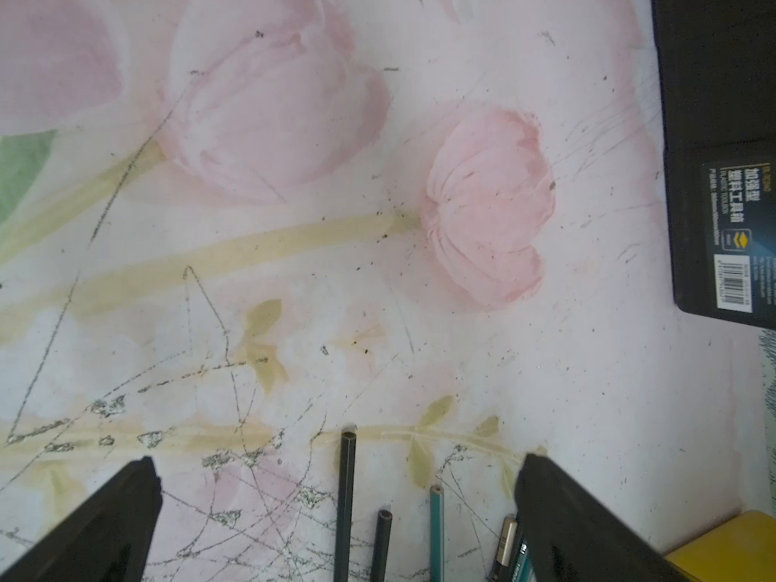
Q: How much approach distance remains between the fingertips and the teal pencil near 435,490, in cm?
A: 7.6
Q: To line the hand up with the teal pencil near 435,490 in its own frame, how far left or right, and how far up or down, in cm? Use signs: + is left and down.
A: (-5.4, 11.5)
